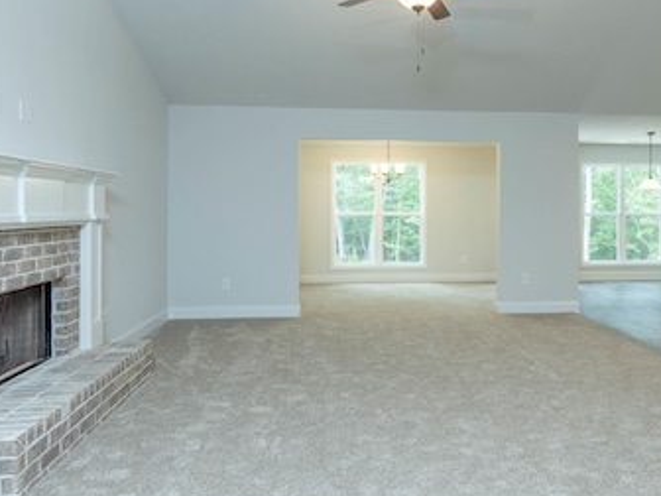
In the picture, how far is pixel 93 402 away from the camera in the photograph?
3236 millimetres

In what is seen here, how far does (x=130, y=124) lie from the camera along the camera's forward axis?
16.6 ft

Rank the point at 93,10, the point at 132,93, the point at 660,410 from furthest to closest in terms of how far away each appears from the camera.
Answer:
1. the point at 132,93
2. the point at 93,10
3. the point at 660,410

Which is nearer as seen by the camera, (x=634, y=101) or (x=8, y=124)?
(x=8, y=124)

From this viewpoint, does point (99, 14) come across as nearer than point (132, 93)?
Yes

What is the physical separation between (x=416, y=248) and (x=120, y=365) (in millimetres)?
6332

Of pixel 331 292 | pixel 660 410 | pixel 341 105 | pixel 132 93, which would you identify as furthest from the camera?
pixel 331 292

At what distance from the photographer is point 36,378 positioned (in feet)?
11.1

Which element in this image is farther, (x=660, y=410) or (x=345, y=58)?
(x=345, y=58)

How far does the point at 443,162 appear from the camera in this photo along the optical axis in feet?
29.9

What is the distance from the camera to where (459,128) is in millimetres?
6136

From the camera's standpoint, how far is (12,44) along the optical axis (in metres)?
3.21

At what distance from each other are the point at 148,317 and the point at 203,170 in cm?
165

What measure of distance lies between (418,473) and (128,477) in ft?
4.21

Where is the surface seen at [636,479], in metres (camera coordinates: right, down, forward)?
(1.36, 1.02, 2.36)

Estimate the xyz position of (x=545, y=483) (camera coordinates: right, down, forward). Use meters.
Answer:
(0.95, 1.02, 2.38)

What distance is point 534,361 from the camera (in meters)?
4.29

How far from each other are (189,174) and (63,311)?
8.59 feet

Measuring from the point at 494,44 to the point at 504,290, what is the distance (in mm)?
2801

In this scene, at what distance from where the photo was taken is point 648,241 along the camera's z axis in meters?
9.23

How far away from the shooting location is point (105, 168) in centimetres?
457

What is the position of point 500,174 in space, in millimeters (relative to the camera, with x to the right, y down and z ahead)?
(1987, -859, 6168)

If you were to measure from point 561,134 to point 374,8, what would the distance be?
2889 mm
